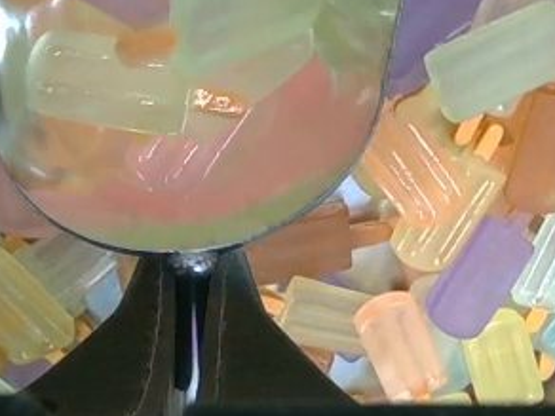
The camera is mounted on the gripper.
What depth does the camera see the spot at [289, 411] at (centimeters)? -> The camera is 3.4 cm from the spot at [289, 411].
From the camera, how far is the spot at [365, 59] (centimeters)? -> I'd estimate 11.4 cm.
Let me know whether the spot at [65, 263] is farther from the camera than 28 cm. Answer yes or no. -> No
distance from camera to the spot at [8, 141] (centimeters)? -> 10.8 cm or so.
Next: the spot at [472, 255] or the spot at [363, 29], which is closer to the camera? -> the spot at [363, 29]
